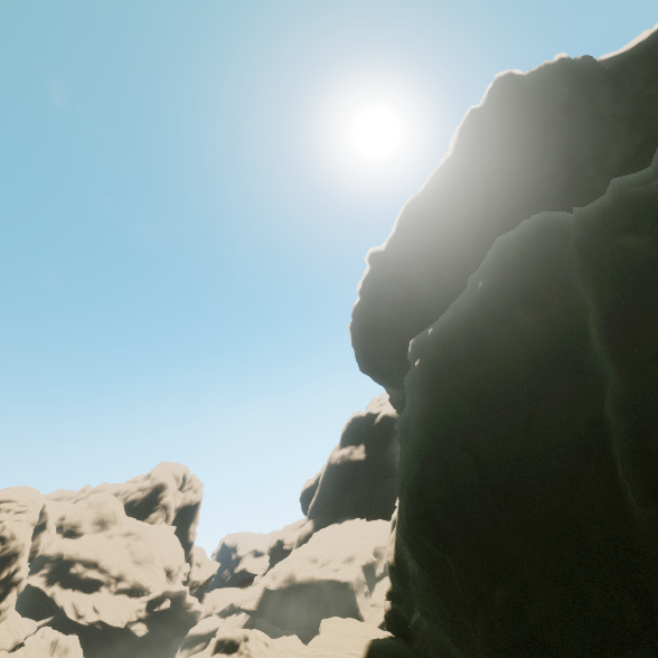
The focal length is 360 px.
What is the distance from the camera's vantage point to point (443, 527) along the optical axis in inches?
546

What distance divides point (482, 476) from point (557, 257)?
894cm

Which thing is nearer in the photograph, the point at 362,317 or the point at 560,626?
the point at 560,626

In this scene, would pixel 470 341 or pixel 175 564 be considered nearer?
pixel 470 341

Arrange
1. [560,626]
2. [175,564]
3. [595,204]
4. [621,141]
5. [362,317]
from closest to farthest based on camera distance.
[560,626]
[595,204]
[621,141]
[362,317]
[175,564]

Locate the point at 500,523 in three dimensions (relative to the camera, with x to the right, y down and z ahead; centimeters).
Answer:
(629, 712, 1330)

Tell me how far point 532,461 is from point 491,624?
577 cm

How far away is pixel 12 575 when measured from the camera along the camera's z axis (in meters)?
49.7

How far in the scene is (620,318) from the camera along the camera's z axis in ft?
36.5

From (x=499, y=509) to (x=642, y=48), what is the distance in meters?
42.3

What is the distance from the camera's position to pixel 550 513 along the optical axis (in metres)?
12.9

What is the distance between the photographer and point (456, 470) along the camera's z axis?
567 inches

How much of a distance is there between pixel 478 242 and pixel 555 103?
13.6 m

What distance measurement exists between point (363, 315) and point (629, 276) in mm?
34409

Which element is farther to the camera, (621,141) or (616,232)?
(621,141)

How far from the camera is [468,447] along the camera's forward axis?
1416 cm

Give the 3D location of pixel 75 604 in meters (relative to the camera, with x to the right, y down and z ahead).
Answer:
(-43.63, 47.39, 61.17)

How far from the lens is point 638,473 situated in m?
10.9

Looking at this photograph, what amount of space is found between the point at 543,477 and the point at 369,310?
32.0 meters

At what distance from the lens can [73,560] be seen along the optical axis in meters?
69.2

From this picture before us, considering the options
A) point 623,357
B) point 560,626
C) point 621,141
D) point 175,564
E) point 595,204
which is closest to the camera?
point 623,357

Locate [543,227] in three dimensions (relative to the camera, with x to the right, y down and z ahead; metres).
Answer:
(8.73, -4.14, 14.74)

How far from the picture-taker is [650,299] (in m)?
10.8
